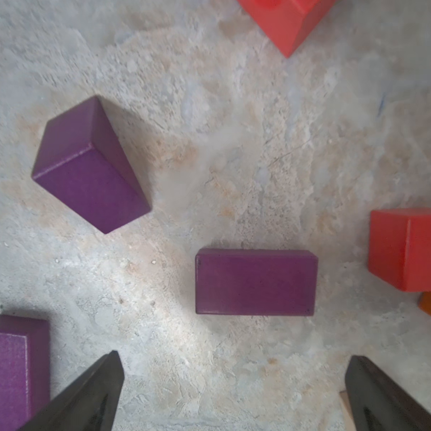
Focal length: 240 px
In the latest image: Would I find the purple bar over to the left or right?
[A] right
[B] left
B

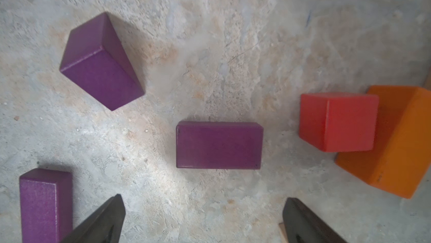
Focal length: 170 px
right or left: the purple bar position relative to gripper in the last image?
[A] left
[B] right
A

